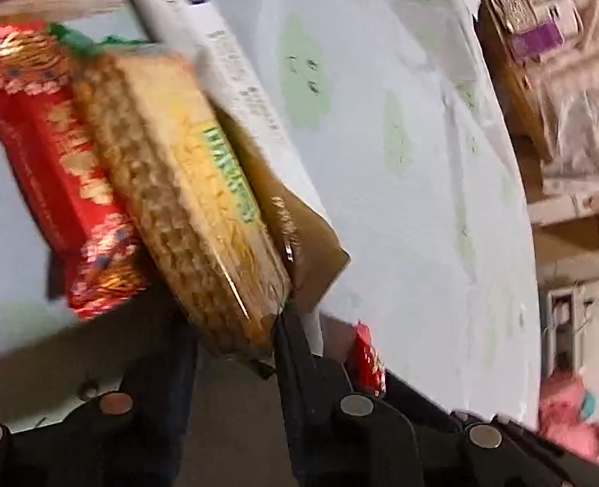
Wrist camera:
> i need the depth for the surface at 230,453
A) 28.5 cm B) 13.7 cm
B) 13.7 cm
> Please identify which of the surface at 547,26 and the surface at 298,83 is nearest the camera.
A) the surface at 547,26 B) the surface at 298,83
B) the surface at 298,83
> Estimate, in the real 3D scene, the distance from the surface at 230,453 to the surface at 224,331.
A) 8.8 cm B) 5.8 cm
B) 5.8 cm
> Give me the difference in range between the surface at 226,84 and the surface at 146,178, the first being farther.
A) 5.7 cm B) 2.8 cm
A) 5.7 cm
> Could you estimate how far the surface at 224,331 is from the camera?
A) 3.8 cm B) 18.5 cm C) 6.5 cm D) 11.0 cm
D) 11.0 cm
